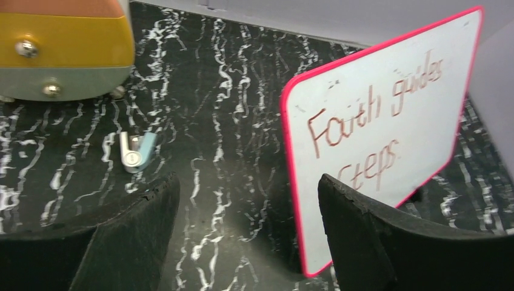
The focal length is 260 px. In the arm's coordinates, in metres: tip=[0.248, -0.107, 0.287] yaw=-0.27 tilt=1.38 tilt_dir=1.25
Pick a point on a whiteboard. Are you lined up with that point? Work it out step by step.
Whiteboard: pixel (371, 107)
Going straight down, the gripper lands at: (202, 246)
Error right in the picture ≈ 0.178 m
Error up in the picture ≈ 0.145 m
Picture right, in the arm's axes = (cos(yaw), sin(yaw)) = (cos(-0.27), sin(-0.27)) = (0.964, -0.267)
Picture up, in the arm's axes = (-sin(yaw), cos(yaw)) = (0.267, 0.964)
Move = error right × picture right + error up × picture up = 0.178 × (0.964, -0.267) + 0.145 × (0.267, 0.964) = (0.210, 0.092) m
Target = tip + move = (0.248, -0.107) + (0.210, 0.092) = (0.458, -0.015) m
Length of the move = √(0.210² + 0.092²) = 0.229 m
Lined up (within 0.02 m)? 0.229 ≥ 0.02, so no
